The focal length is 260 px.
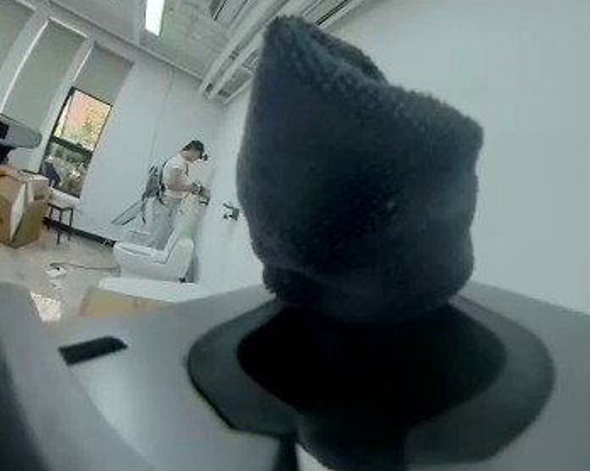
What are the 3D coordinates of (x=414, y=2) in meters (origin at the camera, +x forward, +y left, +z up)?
(0.762, -0.498, 1.055)

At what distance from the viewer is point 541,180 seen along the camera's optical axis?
0.39 metres

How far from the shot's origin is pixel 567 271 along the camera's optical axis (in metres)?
0.35

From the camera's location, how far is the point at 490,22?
0.47 m

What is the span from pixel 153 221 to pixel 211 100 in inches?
79.60

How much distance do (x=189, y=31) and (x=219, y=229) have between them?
238.9 cm

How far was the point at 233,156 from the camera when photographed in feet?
8.45

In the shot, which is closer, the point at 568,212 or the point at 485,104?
the point at 568,212

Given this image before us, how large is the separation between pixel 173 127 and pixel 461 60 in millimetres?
3840

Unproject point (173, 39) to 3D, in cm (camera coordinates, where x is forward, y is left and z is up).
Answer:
(279.0, 180.5, 238.7)

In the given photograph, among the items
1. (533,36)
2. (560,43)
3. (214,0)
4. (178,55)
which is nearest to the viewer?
(560,43)

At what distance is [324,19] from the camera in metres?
1.33

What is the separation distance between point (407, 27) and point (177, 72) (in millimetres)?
3676

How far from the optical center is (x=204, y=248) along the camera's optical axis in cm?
267.4

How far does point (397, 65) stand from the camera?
2.696 ft

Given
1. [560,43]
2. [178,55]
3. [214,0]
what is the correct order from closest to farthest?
[560,43] → [214,0] → [178,55]

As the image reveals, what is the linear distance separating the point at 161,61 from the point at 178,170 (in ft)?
6.42

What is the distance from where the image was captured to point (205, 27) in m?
2.34

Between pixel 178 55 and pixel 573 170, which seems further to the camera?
pixel 178 55

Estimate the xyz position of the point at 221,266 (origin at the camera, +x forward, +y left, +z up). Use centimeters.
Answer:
(213.1, 57.0, -25.1)

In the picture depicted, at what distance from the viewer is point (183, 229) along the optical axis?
2714mm

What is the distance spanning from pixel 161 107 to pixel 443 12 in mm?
3815

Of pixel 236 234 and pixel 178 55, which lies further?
pixel 178 55
